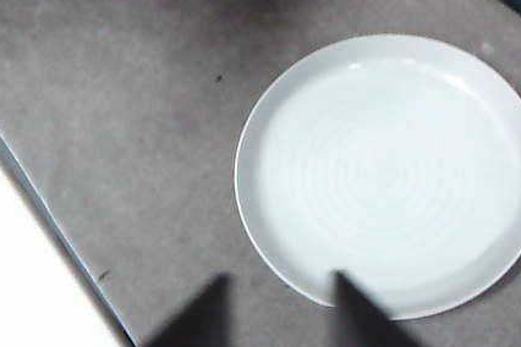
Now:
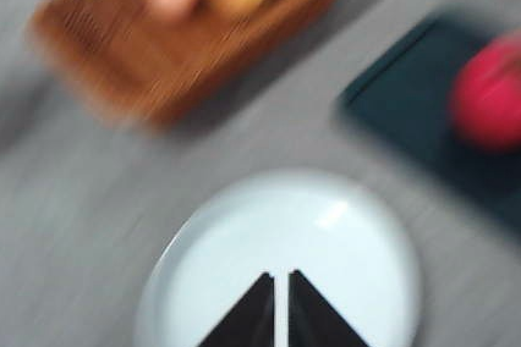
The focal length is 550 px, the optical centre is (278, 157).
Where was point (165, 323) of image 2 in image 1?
[249, 188]
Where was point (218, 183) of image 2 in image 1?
[310, 40]
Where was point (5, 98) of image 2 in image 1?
out of view
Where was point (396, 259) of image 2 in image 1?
[518, 140]
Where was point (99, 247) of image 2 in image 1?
[179, 103]
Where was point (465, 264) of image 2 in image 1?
out of view
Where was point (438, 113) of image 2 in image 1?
out of view
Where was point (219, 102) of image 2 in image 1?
out of view
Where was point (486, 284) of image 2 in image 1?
out of view
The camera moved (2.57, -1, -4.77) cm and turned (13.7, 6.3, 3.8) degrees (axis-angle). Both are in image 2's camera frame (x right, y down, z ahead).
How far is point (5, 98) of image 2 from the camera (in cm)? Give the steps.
Same point in image 1: out of view, so can't triangulate
Depth by eye ~ 55.6 cm
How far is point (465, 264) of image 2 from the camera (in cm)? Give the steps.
Same point in image 1: out of view, so can't triangulate
Depth by eye ~ 39.4 cm
